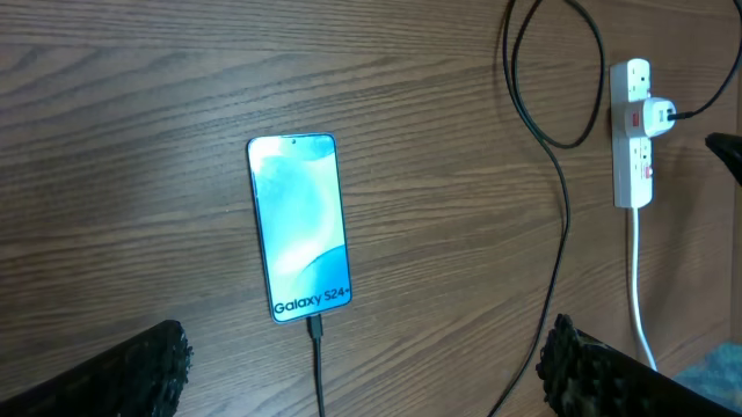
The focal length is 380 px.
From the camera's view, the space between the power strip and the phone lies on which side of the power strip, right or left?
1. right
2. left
2. left
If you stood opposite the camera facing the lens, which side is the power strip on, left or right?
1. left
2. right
1. left
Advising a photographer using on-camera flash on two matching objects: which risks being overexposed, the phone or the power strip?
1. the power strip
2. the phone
2. the phone
